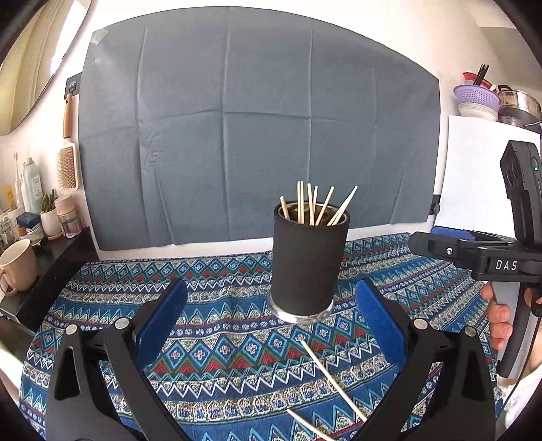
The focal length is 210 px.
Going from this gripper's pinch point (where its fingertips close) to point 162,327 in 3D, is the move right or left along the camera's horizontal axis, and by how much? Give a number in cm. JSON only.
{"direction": "left", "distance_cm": 4.8}

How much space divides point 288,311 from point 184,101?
1.500ft

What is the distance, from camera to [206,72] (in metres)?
0.357

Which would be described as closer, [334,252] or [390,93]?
[334,252]

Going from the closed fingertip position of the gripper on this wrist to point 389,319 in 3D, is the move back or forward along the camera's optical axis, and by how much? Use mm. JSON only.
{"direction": "back", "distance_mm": 60}

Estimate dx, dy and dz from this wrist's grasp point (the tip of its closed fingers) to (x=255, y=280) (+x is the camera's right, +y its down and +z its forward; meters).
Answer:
(-0.029, 0.080, 0.265)

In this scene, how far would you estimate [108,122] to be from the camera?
1.095 feet

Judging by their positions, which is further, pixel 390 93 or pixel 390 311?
pixel 390 93

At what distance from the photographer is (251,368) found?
8.62 inches

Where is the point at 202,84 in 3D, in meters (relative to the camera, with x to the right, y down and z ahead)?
(-0.147, -0.298, 0.366)

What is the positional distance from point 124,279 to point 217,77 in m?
0.479

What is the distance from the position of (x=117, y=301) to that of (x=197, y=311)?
0.539 ft

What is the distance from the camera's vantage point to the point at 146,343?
0.061 m

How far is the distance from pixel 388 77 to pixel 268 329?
72.6cm

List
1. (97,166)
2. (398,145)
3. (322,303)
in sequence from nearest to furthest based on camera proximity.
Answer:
(322,303) → (97,166) → (398,145)

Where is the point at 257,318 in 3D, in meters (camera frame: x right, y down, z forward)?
(-0.019, 0.153, 0.306)

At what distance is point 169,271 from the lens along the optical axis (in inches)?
15.59

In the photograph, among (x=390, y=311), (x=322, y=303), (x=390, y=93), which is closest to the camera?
(x=390, y=311)

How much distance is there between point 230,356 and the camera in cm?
23.0

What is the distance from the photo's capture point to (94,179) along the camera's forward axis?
1.219 feet

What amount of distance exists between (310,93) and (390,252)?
1.509 feet

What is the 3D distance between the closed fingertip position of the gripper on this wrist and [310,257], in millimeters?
138

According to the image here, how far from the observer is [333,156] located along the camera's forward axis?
0.503 m

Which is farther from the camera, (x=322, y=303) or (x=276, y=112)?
(x=276, y=112)

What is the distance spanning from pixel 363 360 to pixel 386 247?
37.0cm

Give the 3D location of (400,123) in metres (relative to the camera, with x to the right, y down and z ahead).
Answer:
(0.418, -0.310, 0.516)

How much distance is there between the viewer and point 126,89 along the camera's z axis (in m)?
0.318
